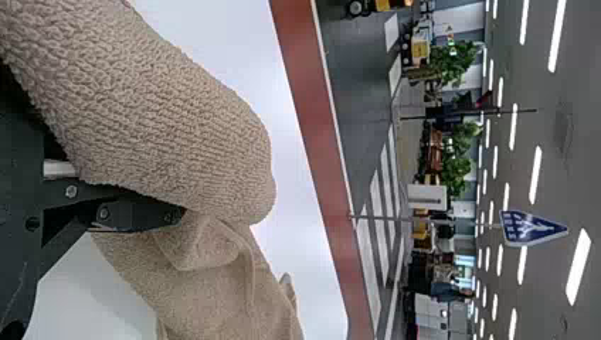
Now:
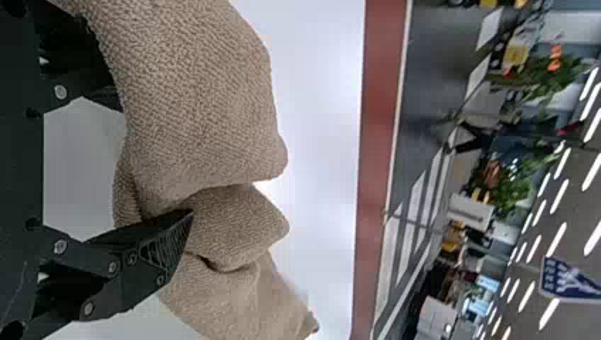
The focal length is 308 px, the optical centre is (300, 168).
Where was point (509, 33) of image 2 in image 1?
[409, 33]
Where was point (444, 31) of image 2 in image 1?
[354, 40]
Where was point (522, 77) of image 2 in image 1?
[431, 67]
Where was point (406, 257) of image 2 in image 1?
[384, 256]
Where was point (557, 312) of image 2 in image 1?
[528, 259]
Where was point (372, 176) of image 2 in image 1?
[329, 184]
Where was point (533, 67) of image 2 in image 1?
[438, 57]
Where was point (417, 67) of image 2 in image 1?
[340, 74]
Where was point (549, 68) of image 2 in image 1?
[450, 55]
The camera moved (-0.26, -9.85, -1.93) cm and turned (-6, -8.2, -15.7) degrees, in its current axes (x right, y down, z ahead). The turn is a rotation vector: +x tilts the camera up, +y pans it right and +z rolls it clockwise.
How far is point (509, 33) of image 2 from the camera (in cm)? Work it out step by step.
Same point in image 1: (409, 33)
Lens distortion: small
Corrected for the turn = (409, 33) rotated by (6, 8.2, 15.7) degrees = (511, 27)
Disparity in y = 27 − 33 = -6 px, too small to triangulate
Depth by eye ≈ 766.8 cm
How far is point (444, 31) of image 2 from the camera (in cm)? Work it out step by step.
Same point in image 1: (354, 40)
Lens distortion: small
Corrected for the turn = (354, 40) rotated by (6, 8.2, 15.7) degrees = (446, 22)
Disparity in y = 22 − 31 = -9 px, too small to triangulate
Depth by eye ≈ 365.5 cm
